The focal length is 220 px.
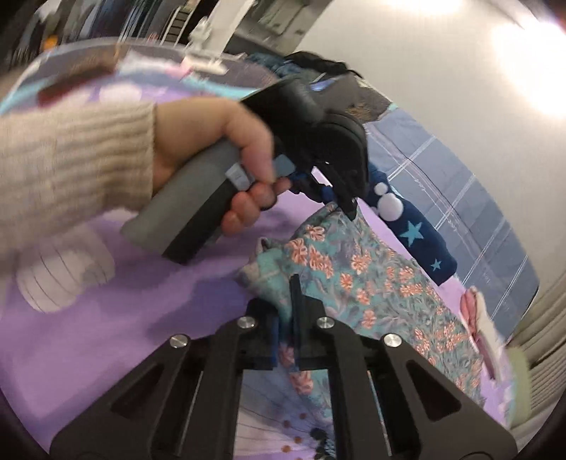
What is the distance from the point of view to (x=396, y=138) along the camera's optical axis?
0.916m

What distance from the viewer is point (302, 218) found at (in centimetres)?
26.2

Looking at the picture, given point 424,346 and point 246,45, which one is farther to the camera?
point 246,45

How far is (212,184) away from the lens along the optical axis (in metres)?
0.107

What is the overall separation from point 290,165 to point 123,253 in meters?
0.136

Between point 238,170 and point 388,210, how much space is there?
0.418m

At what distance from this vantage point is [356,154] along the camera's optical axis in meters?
0.132

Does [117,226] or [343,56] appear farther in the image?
[343,56]

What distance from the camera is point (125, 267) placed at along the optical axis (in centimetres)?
11.7

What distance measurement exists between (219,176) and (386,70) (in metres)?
1.535

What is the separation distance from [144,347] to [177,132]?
0.121 metres

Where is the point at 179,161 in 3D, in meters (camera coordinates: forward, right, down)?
(0.106, -0.058, -0.034)

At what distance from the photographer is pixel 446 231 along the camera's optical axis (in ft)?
2.585

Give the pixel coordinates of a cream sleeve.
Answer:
(71, 170)

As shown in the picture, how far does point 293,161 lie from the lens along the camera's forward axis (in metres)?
0.147

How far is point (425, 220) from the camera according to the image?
1.404 feet

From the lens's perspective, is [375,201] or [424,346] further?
[375,201]

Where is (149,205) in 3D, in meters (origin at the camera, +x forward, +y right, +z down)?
(0.089, -0.065, -0.009)
